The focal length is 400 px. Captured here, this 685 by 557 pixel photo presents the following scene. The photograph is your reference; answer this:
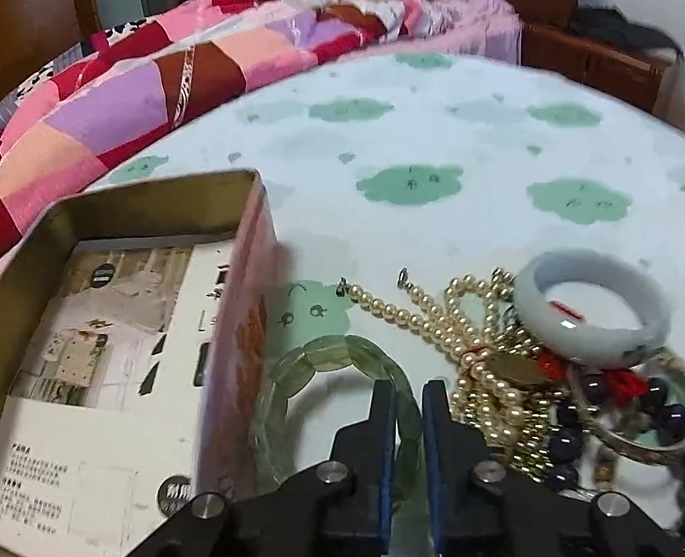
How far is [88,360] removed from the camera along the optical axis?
0.176 meters

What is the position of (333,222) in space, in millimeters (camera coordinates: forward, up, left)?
(230, 32, 5)

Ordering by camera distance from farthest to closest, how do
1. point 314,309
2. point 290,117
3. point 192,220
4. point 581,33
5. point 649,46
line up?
point 581,33 → point 649,46 → point 290,117 → point 192,220 → point 314,309

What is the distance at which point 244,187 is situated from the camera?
20.6cm

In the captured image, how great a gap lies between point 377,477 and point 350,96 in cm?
33.8

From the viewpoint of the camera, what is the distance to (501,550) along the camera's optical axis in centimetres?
5.6

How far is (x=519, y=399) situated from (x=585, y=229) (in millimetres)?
129

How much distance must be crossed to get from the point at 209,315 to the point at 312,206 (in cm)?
9.4

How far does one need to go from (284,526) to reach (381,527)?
18mm

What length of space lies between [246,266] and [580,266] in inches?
6.13

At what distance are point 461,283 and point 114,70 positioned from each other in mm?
998

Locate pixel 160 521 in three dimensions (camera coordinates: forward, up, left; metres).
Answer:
(0.120, -0.088, 0.072)

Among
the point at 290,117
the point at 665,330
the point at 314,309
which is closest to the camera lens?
the point at 665,330

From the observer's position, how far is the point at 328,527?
0.218ft

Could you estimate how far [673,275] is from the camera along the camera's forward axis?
165 mm

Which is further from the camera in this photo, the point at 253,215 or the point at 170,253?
the point at 170,253

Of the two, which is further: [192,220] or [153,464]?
[192,220]

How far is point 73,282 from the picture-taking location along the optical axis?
0.216m

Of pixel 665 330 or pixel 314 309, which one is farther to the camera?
pixel 314 309

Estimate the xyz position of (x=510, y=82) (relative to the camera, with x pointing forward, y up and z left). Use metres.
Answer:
(0.337, 0.194, -0.157)

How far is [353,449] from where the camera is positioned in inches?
3.52

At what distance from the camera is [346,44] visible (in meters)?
0.932

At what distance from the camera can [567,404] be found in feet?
0.411
